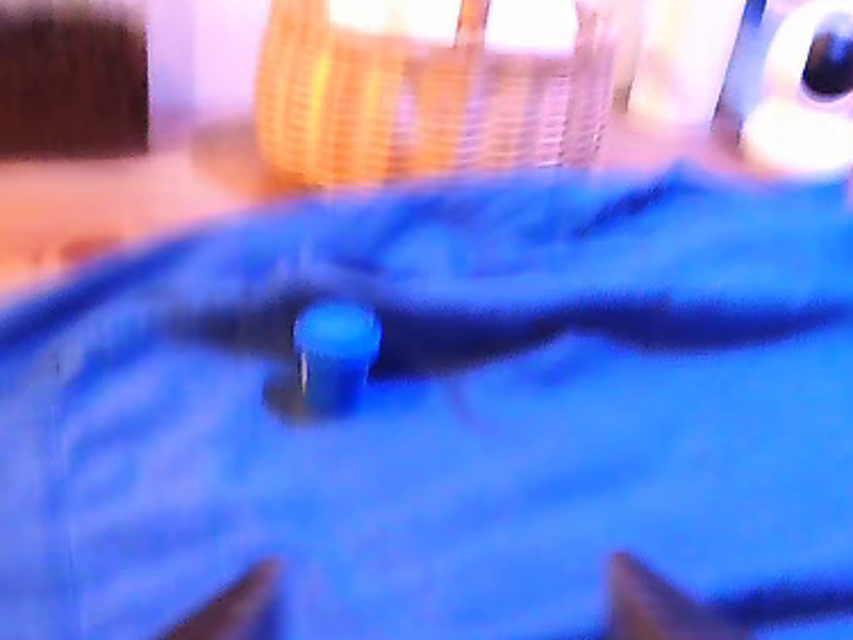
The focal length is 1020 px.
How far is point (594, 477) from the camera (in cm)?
42.0
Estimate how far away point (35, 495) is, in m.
0.37
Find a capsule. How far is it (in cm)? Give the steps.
Pixel: (333, 354)
Edges: (337, 301), (337, 415)
Size in the image = 415 - 301 = 114 px
Actual size ≈ 4.9 cm
Depth = focal length * actual size / size in the image = 1020 * 4.9 / 114 = 43.8 cm
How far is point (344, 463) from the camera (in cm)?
41.4
